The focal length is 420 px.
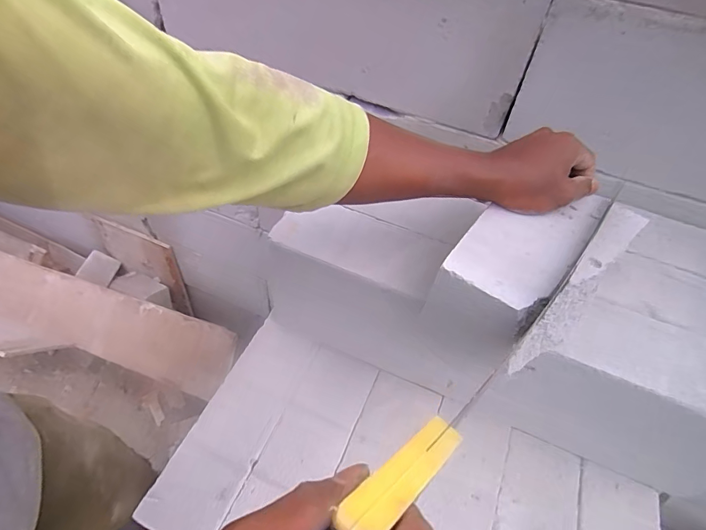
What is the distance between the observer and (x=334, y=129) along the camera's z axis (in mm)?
318

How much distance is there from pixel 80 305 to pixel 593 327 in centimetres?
137.3

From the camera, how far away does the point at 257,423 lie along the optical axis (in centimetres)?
56.8

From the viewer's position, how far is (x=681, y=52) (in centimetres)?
47.0

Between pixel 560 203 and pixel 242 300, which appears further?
pixel 242 300

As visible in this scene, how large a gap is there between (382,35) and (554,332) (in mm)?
468

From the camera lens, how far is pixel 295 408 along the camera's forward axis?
58.7 cm

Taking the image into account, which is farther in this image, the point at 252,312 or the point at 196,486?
the point at 252,312

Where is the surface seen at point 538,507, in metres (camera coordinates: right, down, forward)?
(0.237, 0.309, 0.532)

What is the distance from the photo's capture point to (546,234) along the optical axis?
1.346 feet

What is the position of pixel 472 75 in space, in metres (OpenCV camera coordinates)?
(0.169, -0.266, 0.589)

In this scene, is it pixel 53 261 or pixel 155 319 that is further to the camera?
pixel 53 261

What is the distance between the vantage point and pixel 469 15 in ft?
1.736

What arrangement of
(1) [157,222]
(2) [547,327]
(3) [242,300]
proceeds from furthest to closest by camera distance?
(3) [242,300] > (1) [157,222] > (2) [547,327]

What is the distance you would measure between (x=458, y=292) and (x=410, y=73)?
395mm

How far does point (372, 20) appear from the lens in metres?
0.591

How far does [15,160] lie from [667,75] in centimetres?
63.5

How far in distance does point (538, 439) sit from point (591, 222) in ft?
1.079

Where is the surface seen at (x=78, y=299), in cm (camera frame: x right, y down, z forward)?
(-84.9, 10.8, 128.8)

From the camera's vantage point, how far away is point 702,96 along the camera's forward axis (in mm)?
497

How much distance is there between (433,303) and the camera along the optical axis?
1.402 ft

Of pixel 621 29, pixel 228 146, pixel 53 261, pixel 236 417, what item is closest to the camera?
pixel 228 146

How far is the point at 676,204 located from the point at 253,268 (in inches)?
37.02
